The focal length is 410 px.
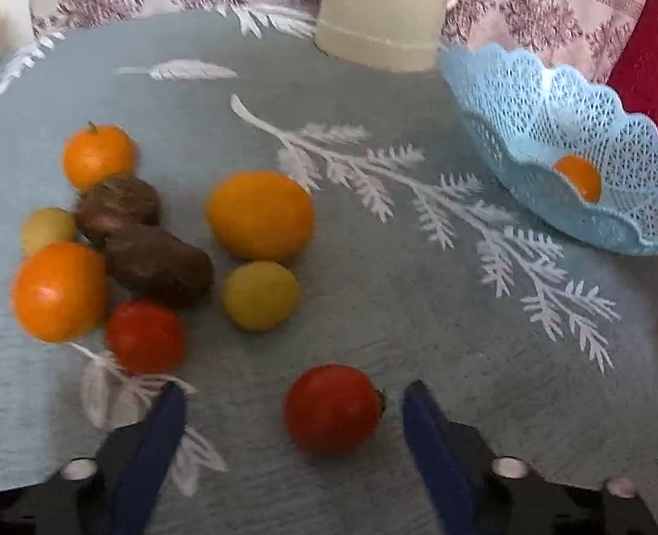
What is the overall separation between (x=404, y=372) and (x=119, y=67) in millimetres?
334

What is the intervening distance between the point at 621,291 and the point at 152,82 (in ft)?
1.154

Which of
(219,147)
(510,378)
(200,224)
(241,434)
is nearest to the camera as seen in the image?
(241,434)

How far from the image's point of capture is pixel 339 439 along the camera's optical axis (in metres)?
0.113

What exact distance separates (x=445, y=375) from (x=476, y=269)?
0.062m

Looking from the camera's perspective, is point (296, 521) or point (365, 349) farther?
point (365, 349)

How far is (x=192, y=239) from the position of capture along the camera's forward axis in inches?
6.97

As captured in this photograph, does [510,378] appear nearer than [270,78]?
Yes

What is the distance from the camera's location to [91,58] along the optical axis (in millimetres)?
307

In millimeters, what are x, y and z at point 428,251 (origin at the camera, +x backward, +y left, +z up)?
(-190, -47, 8)

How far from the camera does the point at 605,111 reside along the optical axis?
27.4cm

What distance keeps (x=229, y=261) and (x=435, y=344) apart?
9.2cm

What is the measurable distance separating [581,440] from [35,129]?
368 mm

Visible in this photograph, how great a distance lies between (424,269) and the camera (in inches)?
7.14

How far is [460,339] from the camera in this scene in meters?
0.158

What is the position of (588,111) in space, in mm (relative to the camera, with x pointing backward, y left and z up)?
(-283, -226, 135)

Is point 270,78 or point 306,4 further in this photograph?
point 306,4

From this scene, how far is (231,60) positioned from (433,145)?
186mm

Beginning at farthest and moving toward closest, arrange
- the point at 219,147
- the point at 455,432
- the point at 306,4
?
the point at 306,4 > the point at 219,147 > the point at 455,432

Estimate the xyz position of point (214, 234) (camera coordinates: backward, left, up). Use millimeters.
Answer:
(-162, 47, 14)

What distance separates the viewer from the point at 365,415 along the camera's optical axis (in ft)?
0.377

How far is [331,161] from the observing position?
0.736 ft

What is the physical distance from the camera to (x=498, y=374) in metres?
0.149
